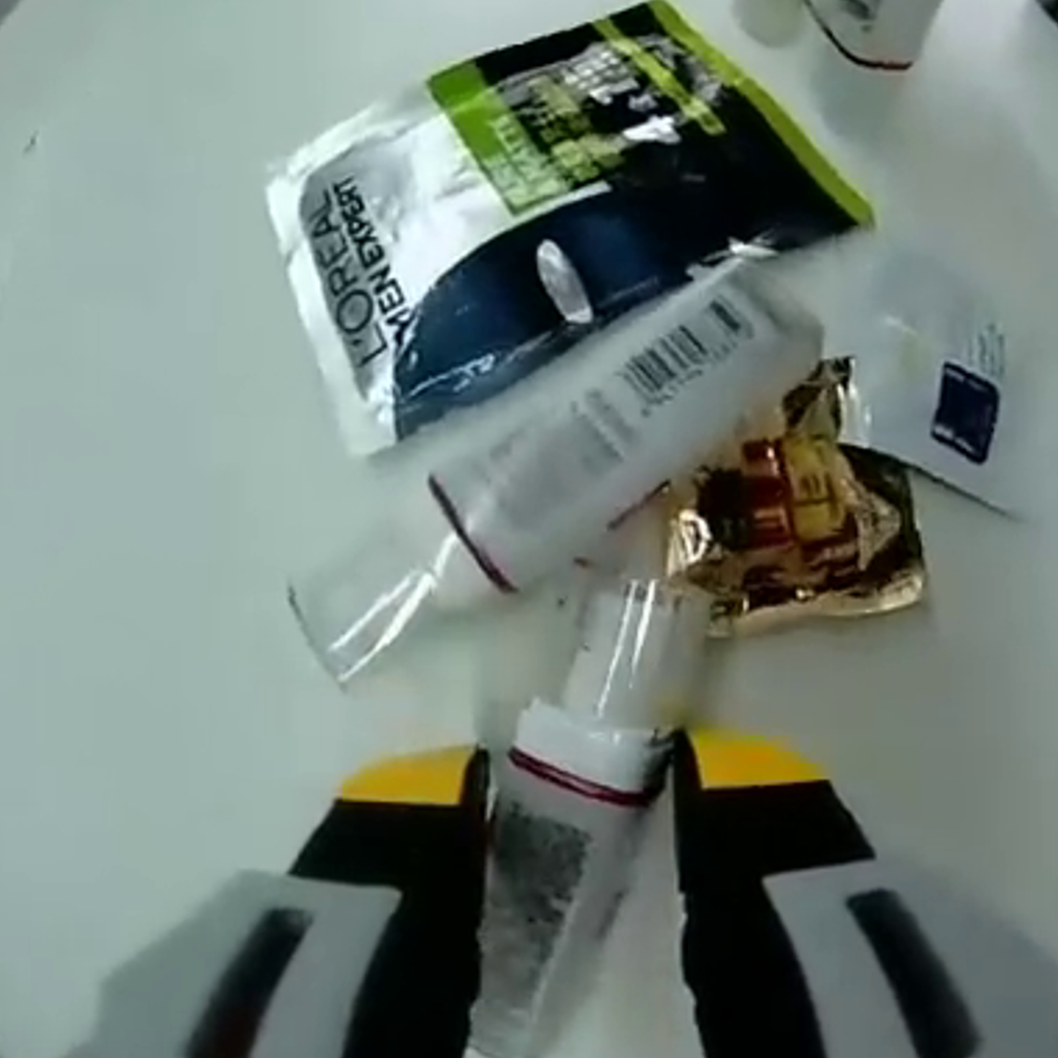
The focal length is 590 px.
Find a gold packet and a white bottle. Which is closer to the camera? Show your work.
Gold packet: at (792, 524), depth: about 12.7 cm
White bottle: at (505, 516), depth: about 10.4 cm
Comparison: 10.4 < 12.7
Closer: white bottle
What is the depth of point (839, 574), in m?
0.123
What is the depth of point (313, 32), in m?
0.184
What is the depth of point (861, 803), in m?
0.114
